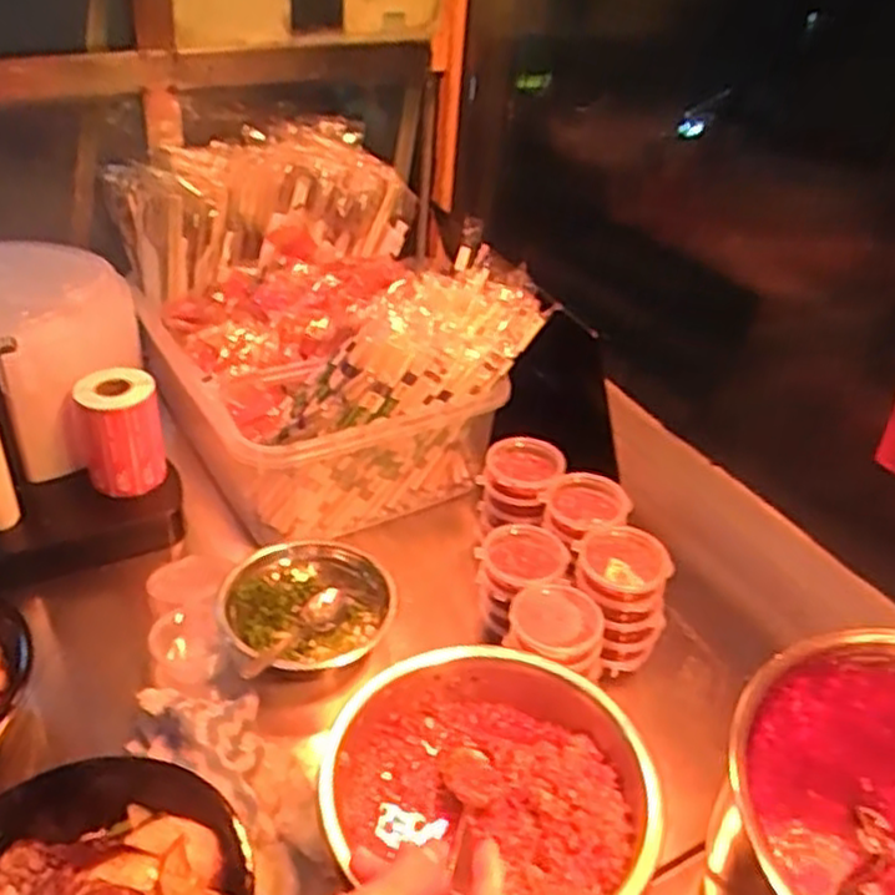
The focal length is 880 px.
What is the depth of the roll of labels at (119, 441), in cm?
76.0
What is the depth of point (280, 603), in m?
0.657
